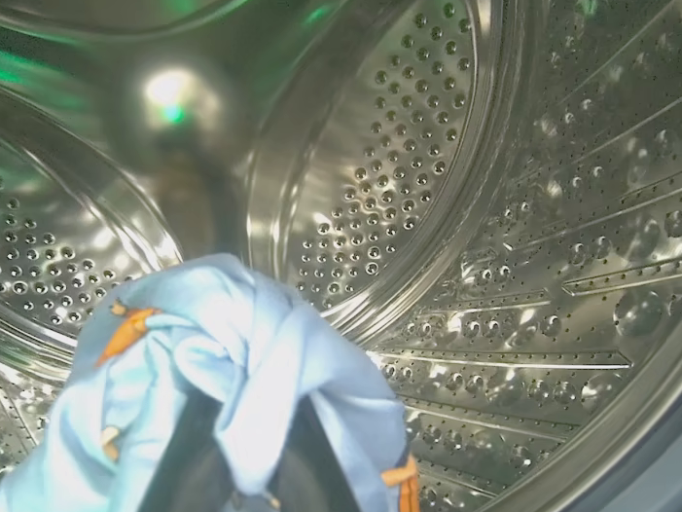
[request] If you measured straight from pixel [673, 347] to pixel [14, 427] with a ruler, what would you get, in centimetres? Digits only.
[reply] 39.2
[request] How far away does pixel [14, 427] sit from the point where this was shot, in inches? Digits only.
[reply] 12.4
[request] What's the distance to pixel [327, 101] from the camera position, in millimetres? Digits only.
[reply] 373
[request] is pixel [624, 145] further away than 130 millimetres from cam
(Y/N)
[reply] Y.
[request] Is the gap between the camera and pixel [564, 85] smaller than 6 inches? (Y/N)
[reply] N.
